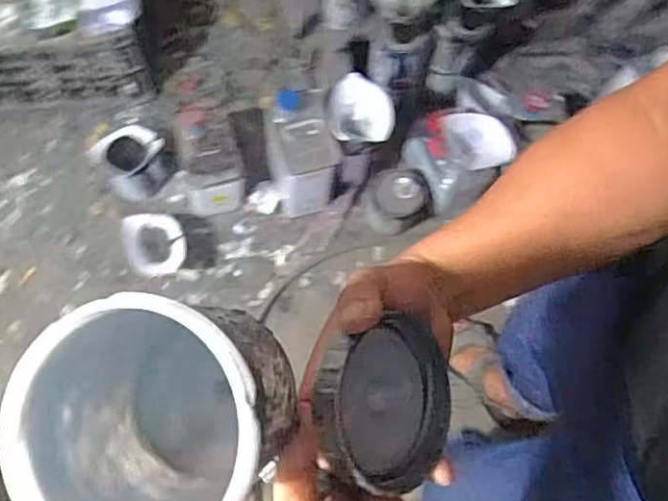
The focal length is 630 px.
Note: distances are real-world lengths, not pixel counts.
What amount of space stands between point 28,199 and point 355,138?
2.568 feet

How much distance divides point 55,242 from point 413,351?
3.887 feet

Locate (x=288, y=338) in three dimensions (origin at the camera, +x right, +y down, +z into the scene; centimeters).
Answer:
(-10.0, 18.7, 136.7)

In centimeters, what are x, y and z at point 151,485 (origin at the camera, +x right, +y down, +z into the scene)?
(-8.5, 10.8, 29.3)

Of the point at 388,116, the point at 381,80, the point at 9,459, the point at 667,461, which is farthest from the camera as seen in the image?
the point at 381,80

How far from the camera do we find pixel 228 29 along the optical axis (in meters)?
1.544

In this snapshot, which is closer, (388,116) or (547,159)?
(547,159)

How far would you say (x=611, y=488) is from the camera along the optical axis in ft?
1.765

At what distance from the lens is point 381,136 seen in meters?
1.180

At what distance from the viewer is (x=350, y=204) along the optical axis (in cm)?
142.5

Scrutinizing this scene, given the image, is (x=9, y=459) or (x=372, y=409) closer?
(x=9, y=459)

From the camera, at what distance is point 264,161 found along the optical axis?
145.7 cm

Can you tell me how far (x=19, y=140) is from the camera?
4.622 feet

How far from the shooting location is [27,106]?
54.92 inches

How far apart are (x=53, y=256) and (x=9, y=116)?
1.155ft

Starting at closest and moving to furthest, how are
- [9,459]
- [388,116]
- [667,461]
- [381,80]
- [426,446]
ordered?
[9,459] < [667,461] < [426,446] < [388,116] < [381,80]

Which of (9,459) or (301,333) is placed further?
(301,333)

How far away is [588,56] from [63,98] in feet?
4.161

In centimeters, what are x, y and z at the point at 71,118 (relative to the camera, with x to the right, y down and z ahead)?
(-63.5, -31.9, 146.4)

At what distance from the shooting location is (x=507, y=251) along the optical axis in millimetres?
428

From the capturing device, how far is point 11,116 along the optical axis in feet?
4.591

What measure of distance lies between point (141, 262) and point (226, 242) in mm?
197
